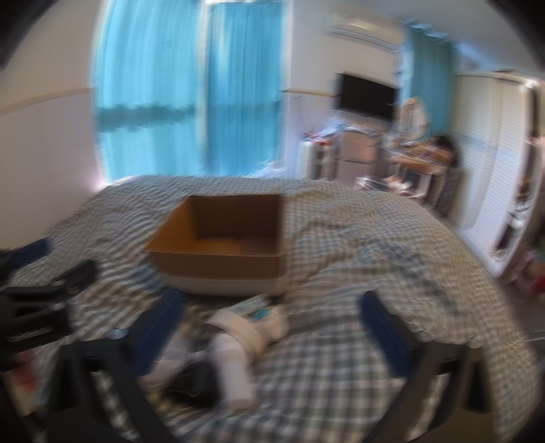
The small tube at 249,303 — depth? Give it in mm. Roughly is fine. 289mm
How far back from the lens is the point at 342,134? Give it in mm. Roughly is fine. 1781mm
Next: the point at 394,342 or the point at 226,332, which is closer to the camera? The point at 394,342
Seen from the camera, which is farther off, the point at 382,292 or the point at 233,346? The point at 382,292
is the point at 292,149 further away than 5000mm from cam No
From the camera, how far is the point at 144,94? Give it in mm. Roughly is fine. 1023mm
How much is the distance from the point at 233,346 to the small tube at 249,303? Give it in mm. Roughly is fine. 86mm
